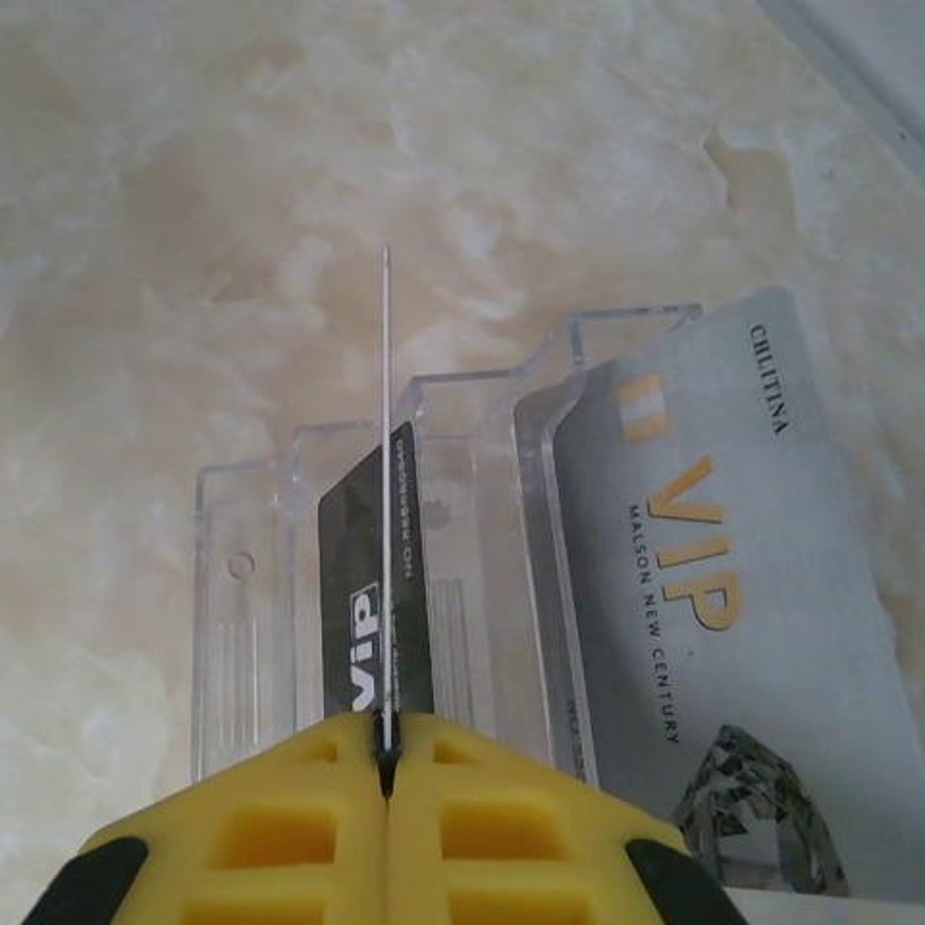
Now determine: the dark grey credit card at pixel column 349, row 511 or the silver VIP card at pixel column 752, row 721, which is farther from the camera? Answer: the dark grey credit card
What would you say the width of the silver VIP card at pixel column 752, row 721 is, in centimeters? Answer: 4.5 centimeters
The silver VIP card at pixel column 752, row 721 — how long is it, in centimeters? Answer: 8.2 centimeters
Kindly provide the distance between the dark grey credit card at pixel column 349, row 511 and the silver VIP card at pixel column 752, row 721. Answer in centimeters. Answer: 9.0 centimeters
